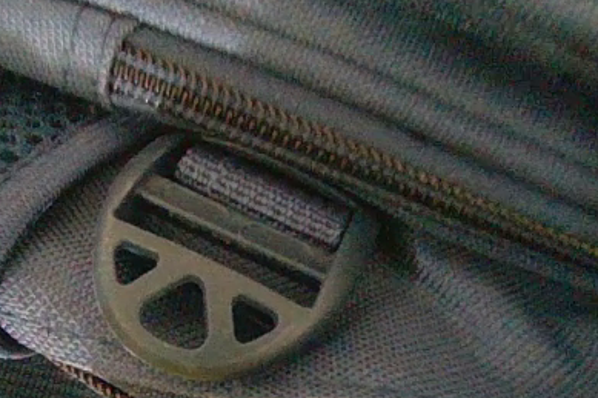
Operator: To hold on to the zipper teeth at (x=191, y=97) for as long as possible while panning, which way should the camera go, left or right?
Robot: Left
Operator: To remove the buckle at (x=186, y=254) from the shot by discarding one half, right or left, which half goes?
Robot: Left
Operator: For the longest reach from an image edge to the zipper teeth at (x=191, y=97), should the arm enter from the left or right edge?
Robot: Right
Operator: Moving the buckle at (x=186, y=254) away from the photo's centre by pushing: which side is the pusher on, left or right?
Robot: Right
